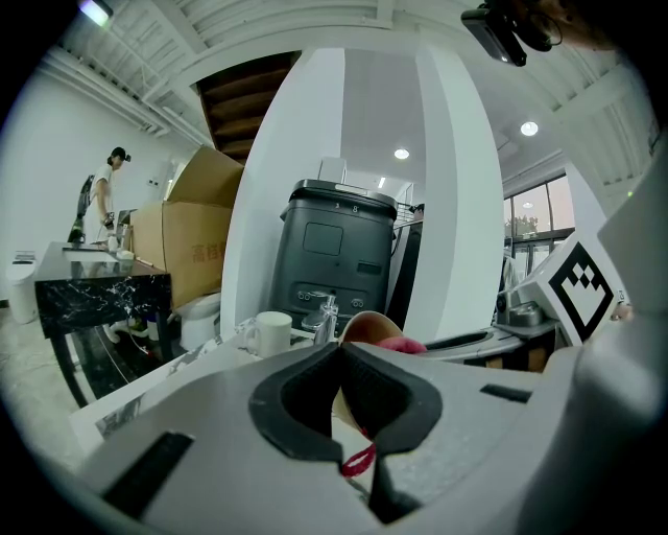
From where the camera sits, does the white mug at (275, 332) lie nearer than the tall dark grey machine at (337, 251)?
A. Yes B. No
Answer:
A. Yes
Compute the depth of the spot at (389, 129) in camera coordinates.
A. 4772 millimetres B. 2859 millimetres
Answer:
B. 2859 millimetres
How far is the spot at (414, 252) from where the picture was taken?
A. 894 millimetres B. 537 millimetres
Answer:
A. 894 millimetres
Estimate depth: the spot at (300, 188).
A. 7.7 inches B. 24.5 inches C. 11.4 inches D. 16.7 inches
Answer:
B. 24.5 inches
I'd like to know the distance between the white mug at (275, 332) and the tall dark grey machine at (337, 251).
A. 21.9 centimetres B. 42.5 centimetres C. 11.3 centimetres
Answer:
B. 42.5 centimetres
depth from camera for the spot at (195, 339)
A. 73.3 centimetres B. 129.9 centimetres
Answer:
A. 73.3 centimetres
